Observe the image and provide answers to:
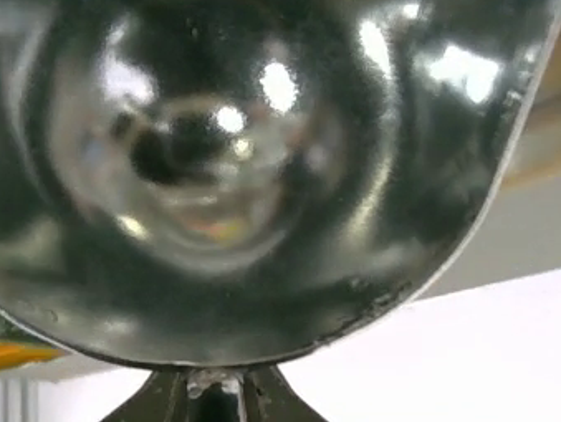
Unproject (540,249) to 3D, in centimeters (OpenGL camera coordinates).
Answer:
(14.6, -2.2, -37.5)

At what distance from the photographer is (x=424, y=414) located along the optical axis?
0.45m

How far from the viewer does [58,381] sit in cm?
68.5

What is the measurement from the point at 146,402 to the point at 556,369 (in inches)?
14.80

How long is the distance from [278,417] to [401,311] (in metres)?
0.40

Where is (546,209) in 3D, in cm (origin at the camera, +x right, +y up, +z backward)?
(12.2, 0.0, -30.8)

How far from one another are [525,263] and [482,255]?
0.144ft

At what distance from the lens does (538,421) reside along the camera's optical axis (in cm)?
40.9

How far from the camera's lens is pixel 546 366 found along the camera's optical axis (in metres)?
0.42

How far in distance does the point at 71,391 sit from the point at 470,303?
1.428ft

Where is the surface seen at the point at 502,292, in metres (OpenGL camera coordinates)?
(0.149, -0.055, -0.444)

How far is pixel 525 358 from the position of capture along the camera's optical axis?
0.42 m

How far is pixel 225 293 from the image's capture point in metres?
0.07

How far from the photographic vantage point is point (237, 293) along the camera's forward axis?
6.8 cm

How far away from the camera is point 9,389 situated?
0.68 m

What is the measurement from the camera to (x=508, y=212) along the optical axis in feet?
1.01

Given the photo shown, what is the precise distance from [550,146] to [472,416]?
366mm
